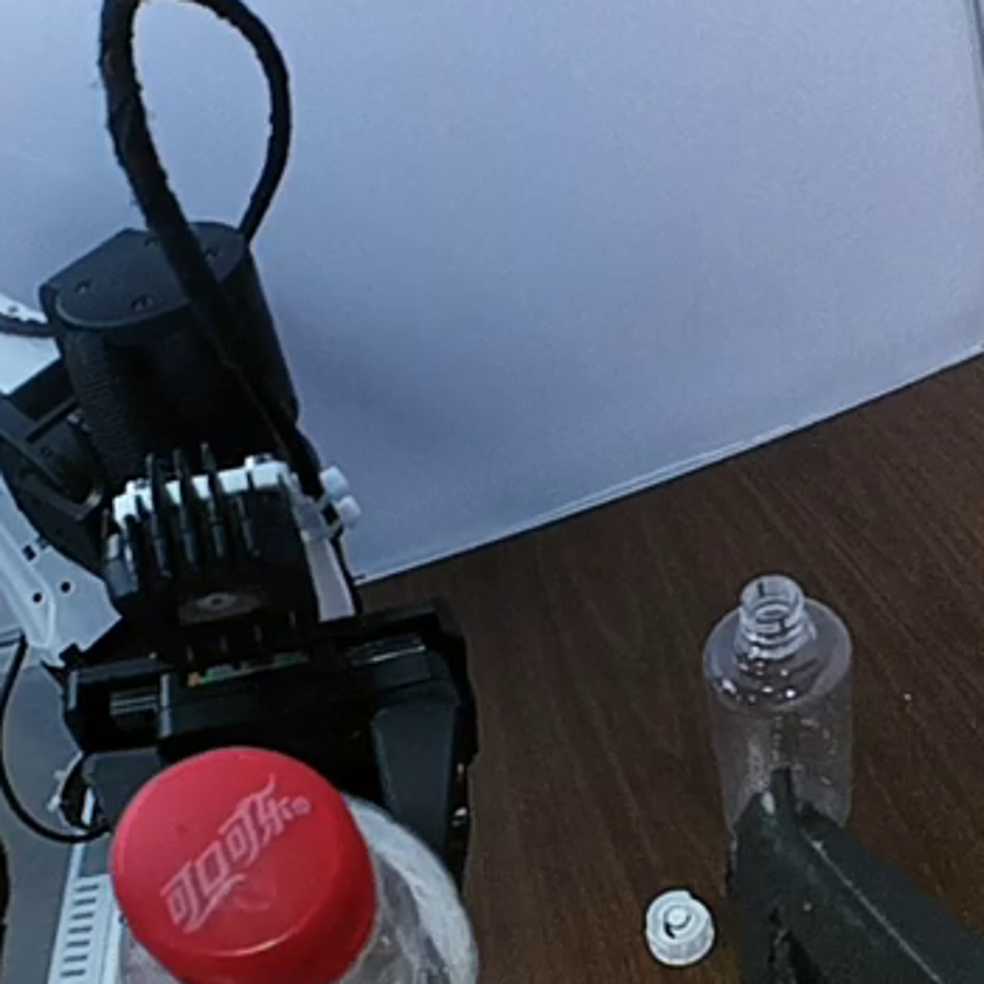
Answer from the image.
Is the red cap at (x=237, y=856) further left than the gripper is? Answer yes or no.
Yes.
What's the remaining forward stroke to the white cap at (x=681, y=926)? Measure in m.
0.178 m.
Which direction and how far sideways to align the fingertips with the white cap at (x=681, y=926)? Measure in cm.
15.5 cm to the right.
